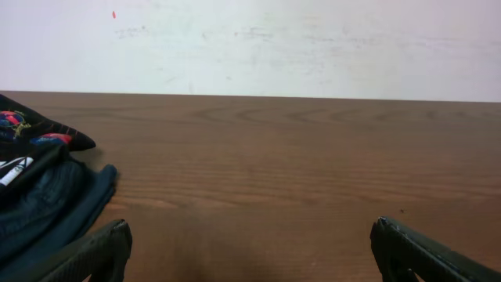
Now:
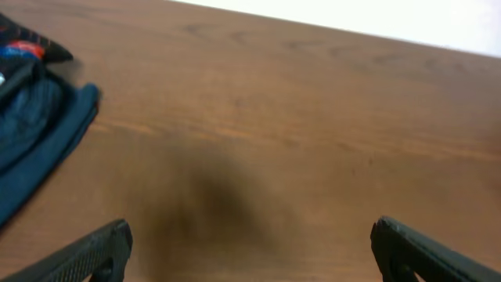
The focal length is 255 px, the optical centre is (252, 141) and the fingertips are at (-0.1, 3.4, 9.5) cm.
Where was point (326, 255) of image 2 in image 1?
out of view
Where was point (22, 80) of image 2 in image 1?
[48, 161]
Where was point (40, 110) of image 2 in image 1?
[60, 189]
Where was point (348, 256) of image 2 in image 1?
out of view
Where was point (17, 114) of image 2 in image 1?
[38, 194]
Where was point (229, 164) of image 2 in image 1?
[249, 227]
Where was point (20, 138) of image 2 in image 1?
[38, 217]
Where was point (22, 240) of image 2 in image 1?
out of view
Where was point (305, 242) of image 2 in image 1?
out of view
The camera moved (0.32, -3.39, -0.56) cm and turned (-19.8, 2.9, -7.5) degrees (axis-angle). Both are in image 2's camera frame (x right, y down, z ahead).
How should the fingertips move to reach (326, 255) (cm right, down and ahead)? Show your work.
Same point in image 1: out of view, so can't triangulate
Depth ≈ 27.0 cm
Right of the camera = (x − centre x) × depth / focal length = (326 − 252) × 27.0 / 255 = 7.8 cm
Down from the camera = (y − centre y) × depth / focal length = (255 − 141) × 27.0 / 255 = 12.1 cm
Offset = (right, down, depth) − fingertips = (7.8, 12.1, 27.0) − (-0.1, 3.4, 9.5) = (7.9, 8.7, 17.5) cm
If I closed now, would that point be between the fingertips? no
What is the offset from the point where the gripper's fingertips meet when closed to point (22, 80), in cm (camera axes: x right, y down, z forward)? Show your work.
Same point in image 1: (48, 161)
Lens distortion: small
Without the rotation = (48, 161) rotated by (19.8, -2.9, 7.5) degrees = (19, 39)
Shift in y = 39 − 80 = -41 px
Pixels from centre = 39 − 141 = -102 px
Depth = (focal length × move down − pixels from centre × move ahead) / shift = (255 × (-3.39) − (-102) × (-0.56)) / (-41) = (-864.45 − 57.12) / (-41) = -921.57 / (-41) = 22.5 cm
Right of the camera ≈ -20.6 cm
Down from the camera ≈ -5.5 cm
Offset = (right, down, depth) − fingertips = (-20.6, -5.5, 22.5) − (-0.1, 3.4, 9.5) = (-20.5, -8.9, 13.0) cm
If I closed now, would that point be between the fingertips? no
